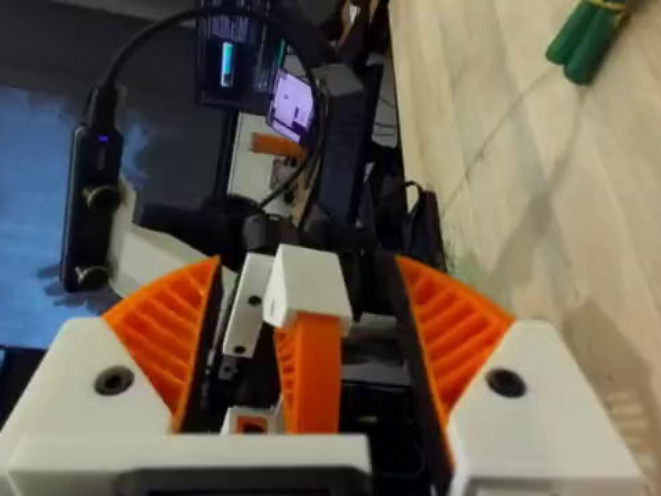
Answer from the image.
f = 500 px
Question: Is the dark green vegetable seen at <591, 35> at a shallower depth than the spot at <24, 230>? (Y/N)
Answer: Y

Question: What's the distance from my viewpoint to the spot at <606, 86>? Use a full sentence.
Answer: The camera sees the spot at <606, 86> at a depth of 0.29 metres.

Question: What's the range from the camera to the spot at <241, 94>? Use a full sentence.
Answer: The scene depth at the spot at <241, 94> is 1.86 metres.

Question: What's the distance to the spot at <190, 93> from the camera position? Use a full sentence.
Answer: From the lens, the spot at <190, 93> is about 2.31 metres away.

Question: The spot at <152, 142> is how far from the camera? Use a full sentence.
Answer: Relative to the camera, the spot at <152, 142> sits at a depth of 2.21 metres.

